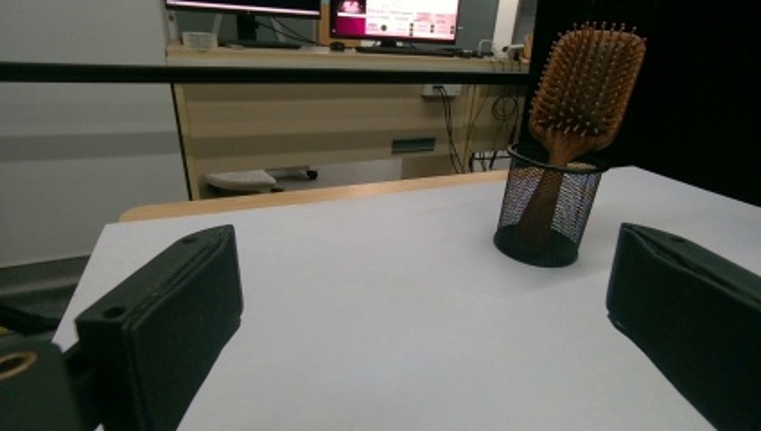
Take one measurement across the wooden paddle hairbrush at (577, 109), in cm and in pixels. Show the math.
Physical size ≈ 22.3 cm
Endpoints: (528, 248), (606, 28)
Size in the image = √((606 − 528)² + (248 − 28)²) = 233 px
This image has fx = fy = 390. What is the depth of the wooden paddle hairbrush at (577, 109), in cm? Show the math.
Distance from the camera = focal length × physical size ÷ size in the image = 390 × 22.3 ÷ 233 = 37.3 cm
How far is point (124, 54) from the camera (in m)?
1.127
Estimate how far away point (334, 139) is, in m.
1.555
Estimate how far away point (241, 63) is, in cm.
126.6
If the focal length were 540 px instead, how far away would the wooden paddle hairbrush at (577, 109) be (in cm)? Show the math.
Distance from the camera = focal length × physical size ÷ size in the image = 540 × 22.3 ÷ 233 = 51.7 cm
